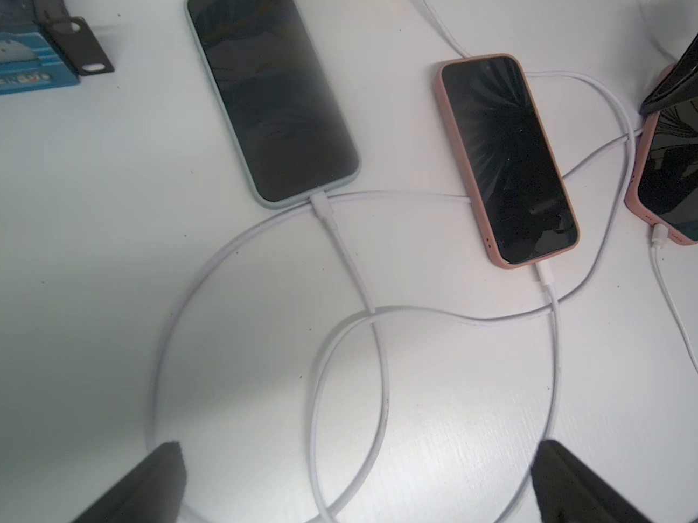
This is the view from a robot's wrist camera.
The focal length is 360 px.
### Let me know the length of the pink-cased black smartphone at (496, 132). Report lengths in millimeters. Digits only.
150

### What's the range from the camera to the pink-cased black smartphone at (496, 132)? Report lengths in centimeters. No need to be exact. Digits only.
27

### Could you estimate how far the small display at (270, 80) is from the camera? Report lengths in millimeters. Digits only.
237

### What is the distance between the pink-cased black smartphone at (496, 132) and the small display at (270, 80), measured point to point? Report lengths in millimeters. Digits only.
164

